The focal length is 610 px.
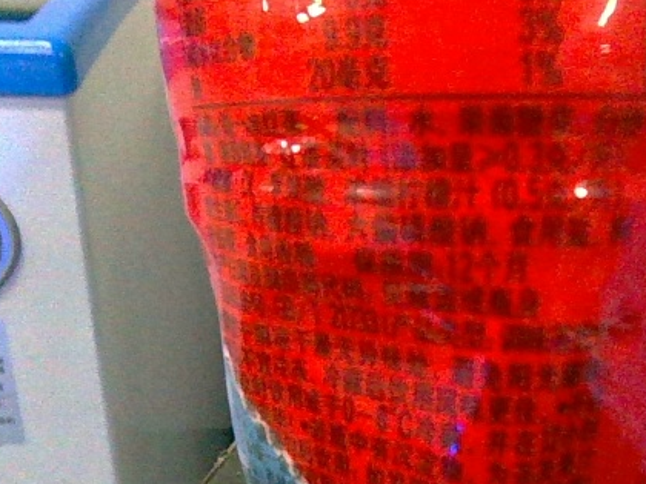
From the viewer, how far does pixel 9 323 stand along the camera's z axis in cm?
28.7

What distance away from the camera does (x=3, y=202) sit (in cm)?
27.1

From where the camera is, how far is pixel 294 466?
65 millimetres

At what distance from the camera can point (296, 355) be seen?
65 millimetres

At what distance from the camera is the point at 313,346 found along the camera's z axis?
0.064 meters

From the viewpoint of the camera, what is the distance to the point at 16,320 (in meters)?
0.287

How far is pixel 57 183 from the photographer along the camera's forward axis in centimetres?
27.3

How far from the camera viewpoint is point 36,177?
0.270 meters

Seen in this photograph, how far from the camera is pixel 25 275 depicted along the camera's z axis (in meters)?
0.284

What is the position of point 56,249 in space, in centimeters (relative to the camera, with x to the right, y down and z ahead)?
(-11.9, 0.3, 28.2)
